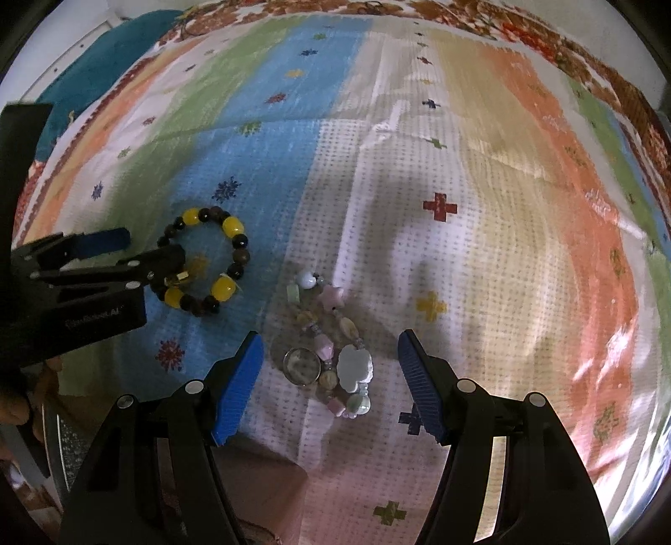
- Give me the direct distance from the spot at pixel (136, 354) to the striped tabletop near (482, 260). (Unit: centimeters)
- 22.5cm
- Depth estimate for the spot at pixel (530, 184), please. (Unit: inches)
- 5.7in
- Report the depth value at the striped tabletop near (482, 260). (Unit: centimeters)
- 13.0cm
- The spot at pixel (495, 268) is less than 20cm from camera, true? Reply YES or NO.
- YES
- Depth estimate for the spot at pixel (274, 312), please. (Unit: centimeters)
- 13.2cm
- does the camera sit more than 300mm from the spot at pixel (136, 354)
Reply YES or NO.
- NO
